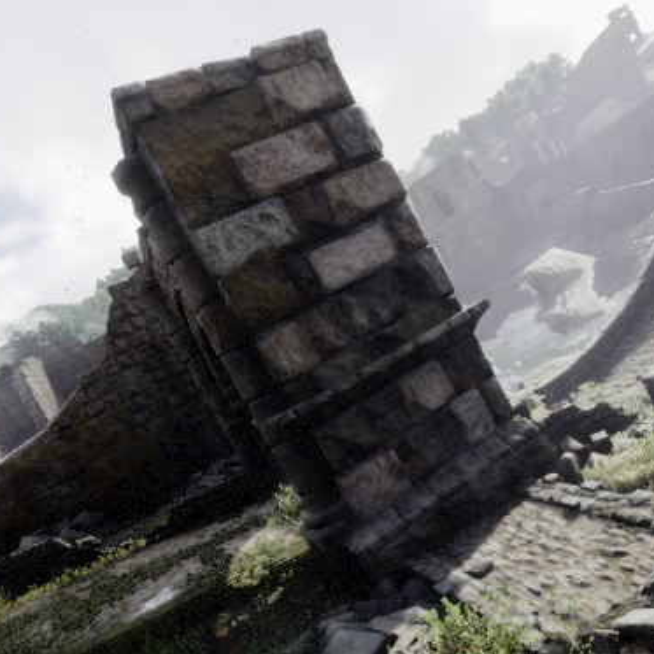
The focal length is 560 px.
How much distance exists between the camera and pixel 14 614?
969cm

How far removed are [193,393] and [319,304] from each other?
1148cm

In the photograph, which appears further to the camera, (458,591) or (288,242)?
(288,242)

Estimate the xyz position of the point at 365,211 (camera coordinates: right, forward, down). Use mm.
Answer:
(500, 6998, -1354)

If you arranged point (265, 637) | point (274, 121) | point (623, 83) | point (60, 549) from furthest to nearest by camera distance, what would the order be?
point (623, 83)
point (60, 549)
point (274, 121)
point (265, 637)

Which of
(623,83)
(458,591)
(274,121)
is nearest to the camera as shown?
(458,591)

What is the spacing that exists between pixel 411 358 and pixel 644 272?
464 inches

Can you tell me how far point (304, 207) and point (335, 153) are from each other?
2.54ft

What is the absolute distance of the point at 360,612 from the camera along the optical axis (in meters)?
5.66

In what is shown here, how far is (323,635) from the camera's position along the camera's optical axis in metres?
5.38

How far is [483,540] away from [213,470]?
11232 millimetres

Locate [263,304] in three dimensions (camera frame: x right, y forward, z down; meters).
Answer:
(-0.67, 6.48, -0.22)

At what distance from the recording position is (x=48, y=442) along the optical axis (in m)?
16.4

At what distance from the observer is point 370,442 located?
6.58 metres

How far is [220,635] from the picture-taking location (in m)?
6.71

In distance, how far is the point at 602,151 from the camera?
50512mm

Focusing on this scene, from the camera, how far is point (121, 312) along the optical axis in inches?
678

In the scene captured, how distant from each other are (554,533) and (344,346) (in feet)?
10.3

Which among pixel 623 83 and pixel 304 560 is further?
pixel 623 83

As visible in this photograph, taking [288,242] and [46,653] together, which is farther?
[46,653]

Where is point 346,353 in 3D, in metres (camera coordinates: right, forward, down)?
(0.25, 6.70, 0.34)

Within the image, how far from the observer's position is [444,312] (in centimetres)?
712

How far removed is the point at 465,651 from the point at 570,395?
1025 centimetres
